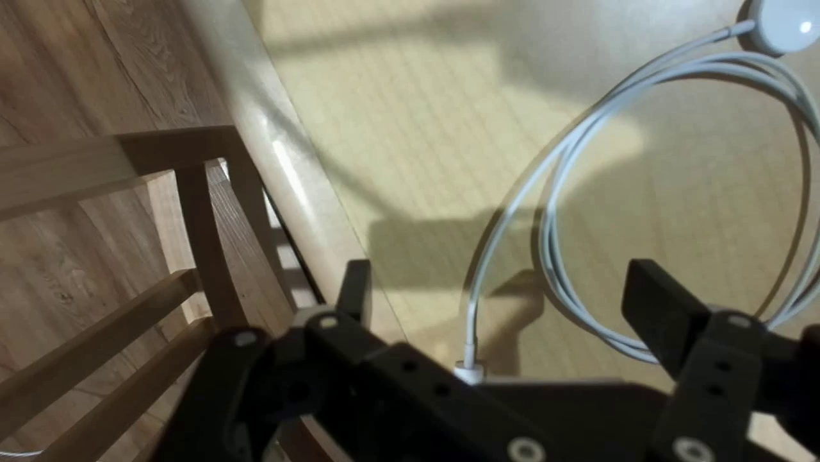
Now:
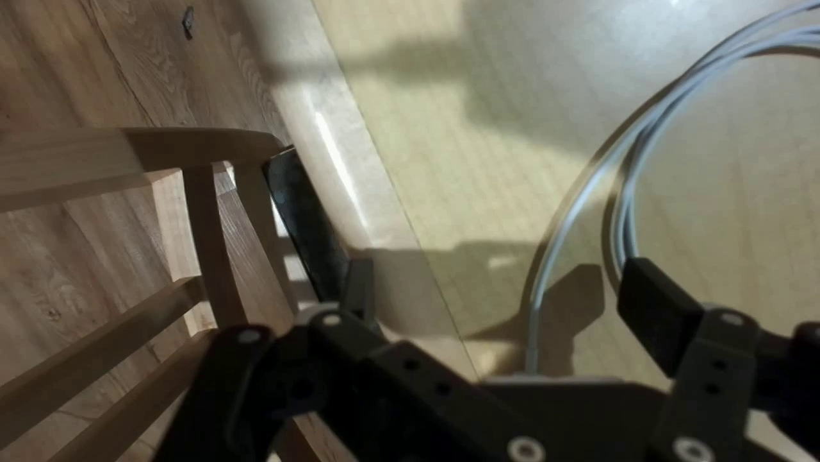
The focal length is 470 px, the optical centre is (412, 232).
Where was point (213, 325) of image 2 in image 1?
[208, 313]
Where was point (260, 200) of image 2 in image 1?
[253, 192]
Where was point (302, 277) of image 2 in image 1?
[295, 266]
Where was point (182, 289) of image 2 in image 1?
[179, 280]
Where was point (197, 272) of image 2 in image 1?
[192, 265]
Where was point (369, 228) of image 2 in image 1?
[323, 242]
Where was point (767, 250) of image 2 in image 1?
[679, 256]
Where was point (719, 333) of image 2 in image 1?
on the gripper
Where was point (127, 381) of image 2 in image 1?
[138, 360]
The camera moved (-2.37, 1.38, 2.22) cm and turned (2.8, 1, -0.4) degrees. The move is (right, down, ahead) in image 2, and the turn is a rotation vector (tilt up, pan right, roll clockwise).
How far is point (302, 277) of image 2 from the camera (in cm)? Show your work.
In image 1: (295, 266)
Lens distortion: small
Corrected for the turn = (295, 266) rotated by (-2.8, -1, 0.4) degrees = (285, 289)
Shift in x = 285 - 302 = -17 px
Pixels from centre = 285 - 412 = -127 px
Depth = (focal length × move right - pixels from centre × move ahead) / shift = (470 × (-2.37) - (-127) × 2.22) / (-17) = (-1113.9 - (-281.94)) / (-17) = -831.96 / (-17) = 48.9 cm
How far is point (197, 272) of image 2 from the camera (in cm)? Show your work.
In image 1: (192, 265)
Lens distortion: small
Corrected for the turn = (192, 265) rotated by (-2.8, -1, 0.4) degrees = (181, 287)
Shift in x = 181 - 197 = -16 px
Pixels from centre = 181 - 412 = -231 px
Depth = (focal length × move right - pixels from centre × move ahead) / shift = (470 × (-2.37) - (-231) × 2.22) / (-16) = (-1113.9 - (-512.82)) / (-16) = -601.08 / (-16) = 37.6 cm
